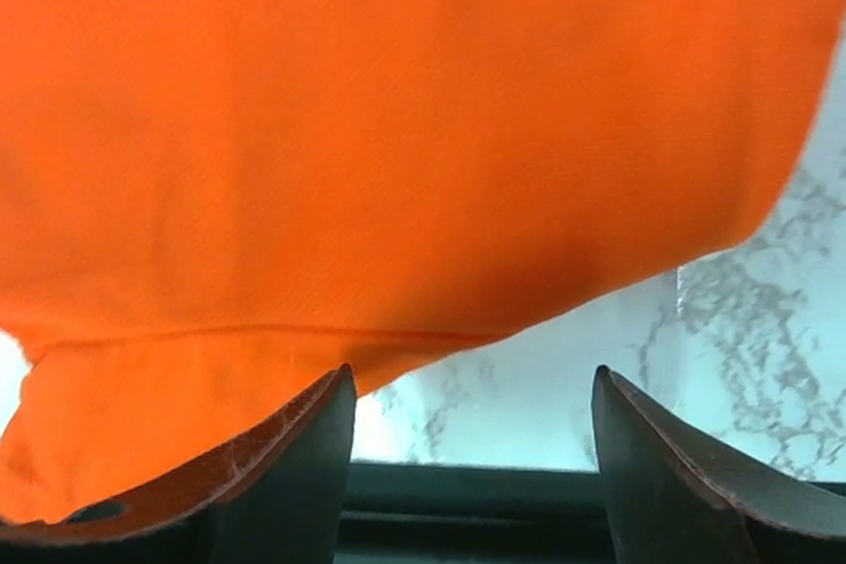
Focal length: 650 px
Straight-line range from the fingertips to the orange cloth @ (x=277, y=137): 8.0 centimetres.
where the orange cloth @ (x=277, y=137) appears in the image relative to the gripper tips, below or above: Above.
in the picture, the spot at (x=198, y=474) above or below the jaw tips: Below.
